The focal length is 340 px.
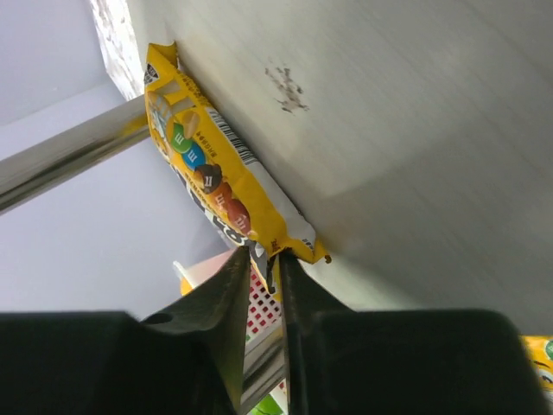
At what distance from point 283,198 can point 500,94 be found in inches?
3.52

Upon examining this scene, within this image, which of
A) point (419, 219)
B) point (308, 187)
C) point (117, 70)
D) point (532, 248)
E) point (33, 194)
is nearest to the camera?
point (532, 248)

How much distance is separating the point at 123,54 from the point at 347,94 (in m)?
0.485

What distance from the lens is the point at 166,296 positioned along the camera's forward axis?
0.646 m

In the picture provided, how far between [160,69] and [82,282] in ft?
1.909

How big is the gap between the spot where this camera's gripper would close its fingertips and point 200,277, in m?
0.287

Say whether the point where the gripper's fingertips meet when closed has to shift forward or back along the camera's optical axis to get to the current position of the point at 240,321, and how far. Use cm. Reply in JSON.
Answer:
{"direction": "back", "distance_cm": 4.9}

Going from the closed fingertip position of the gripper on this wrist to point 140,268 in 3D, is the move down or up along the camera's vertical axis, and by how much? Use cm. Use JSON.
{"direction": "down", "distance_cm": 9.2}

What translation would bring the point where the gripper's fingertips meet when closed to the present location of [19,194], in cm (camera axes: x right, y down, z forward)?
(-13.2, -2.7, 3.0)

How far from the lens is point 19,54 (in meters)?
0.478

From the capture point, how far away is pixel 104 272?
0.616m

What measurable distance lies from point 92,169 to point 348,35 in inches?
26.41

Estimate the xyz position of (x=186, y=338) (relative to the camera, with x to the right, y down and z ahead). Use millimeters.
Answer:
(-12, 17, 45)

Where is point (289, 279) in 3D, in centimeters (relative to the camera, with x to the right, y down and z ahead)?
(0.3, 2.1, 10.3)

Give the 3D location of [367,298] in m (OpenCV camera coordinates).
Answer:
(0.036, 0.037, 0.139)

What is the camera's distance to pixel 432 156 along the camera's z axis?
0.239ft

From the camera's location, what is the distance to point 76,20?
0.485m

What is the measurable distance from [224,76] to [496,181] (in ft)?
0.326

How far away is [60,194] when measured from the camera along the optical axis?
0.610m

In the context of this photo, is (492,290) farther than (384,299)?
No

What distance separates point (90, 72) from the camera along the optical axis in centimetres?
61.1

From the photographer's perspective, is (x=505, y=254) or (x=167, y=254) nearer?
(x=505, y=254)

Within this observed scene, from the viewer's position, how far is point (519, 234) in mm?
67

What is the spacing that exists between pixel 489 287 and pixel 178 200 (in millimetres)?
649

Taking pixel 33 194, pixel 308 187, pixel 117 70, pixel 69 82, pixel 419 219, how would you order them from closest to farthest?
pixel 419 219 < pixel 308 187 < pixel 33 194 < pixel 117 70 < pixel 69 82

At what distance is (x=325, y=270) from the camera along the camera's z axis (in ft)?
0.514

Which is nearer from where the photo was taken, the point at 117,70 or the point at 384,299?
the point at 384,299
